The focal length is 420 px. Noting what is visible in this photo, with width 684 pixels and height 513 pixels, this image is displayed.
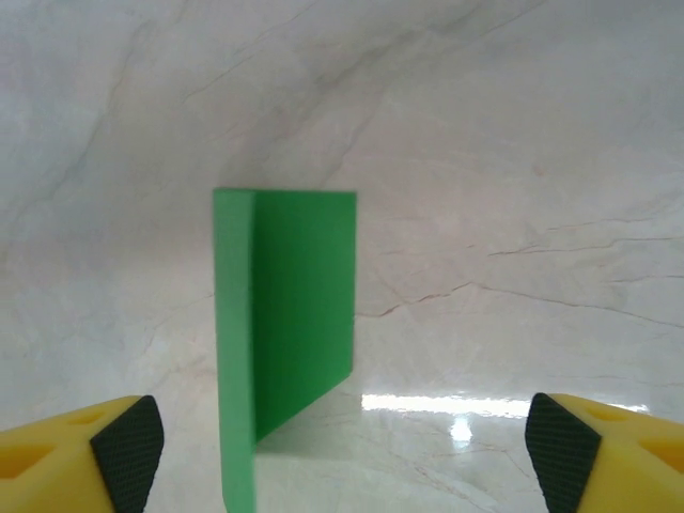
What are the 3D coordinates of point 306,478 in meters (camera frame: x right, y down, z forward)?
(-0.020, 0.142, 0.270)

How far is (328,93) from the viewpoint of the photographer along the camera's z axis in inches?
8.63

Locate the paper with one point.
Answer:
[290,322]

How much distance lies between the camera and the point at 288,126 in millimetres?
234

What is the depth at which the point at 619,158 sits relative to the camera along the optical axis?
16.7cm

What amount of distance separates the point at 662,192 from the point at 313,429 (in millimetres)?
217

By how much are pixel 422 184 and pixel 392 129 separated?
3.1cm

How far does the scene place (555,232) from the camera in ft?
0.60

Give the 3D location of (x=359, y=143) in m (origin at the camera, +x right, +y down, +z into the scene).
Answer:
(0.012, -0.059, 0.216)

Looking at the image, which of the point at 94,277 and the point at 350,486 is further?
the point at 94,277

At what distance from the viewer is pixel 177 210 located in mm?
283

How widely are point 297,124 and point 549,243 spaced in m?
0.14

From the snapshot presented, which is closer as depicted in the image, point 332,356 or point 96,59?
point 332,356

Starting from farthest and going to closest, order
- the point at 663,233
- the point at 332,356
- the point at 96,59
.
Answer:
1. the point at 96,59
2. the point at 332,356
3. the point at 663,233

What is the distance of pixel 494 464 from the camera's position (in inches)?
8.33

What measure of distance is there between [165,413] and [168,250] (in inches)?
5.16

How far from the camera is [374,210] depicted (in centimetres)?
21.8

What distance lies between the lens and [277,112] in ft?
0.77
